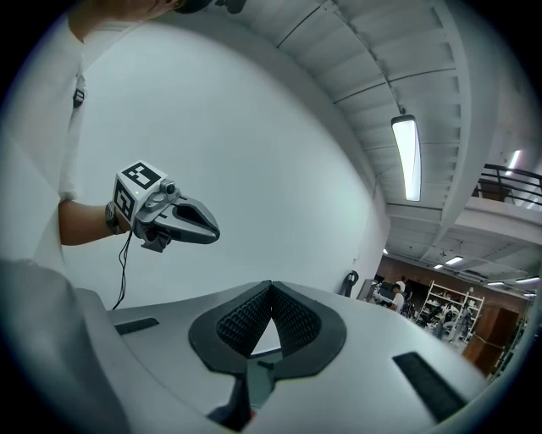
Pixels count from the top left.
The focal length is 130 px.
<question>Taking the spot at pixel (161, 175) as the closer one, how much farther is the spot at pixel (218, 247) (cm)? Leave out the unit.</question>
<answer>41.2</answer>
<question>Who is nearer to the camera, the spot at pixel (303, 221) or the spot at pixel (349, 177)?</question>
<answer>spot at pixel (303, 221)</answer>
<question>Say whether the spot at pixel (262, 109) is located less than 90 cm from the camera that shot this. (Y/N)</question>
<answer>Y.</answer>
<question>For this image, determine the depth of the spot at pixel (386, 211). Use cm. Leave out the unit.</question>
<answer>200.2</answer>
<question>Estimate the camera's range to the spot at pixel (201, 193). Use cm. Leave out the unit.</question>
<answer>52.3</answer>
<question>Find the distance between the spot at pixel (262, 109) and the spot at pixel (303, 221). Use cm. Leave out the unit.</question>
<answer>74.1</answer>
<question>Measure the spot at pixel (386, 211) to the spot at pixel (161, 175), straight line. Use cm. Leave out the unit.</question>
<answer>300.8</answer>
